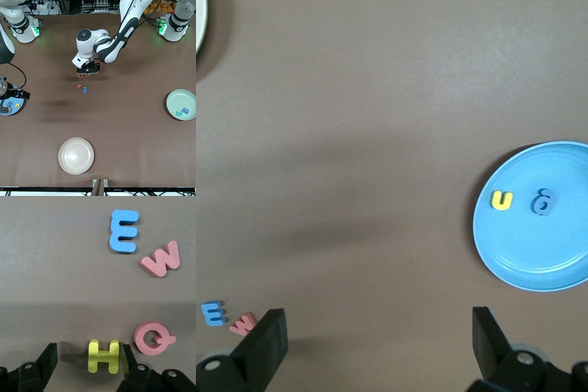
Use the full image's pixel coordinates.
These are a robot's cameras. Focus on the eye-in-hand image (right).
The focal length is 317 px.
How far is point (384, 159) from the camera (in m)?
0.39
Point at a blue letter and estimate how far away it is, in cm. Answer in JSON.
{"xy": [541, 202], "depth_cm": 40.4}
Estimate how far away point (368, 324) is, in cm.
45.7
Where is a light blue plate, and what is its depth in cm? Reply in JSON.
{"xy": [579, 261], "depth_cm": 41.9}
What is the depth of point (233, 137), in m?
0.39
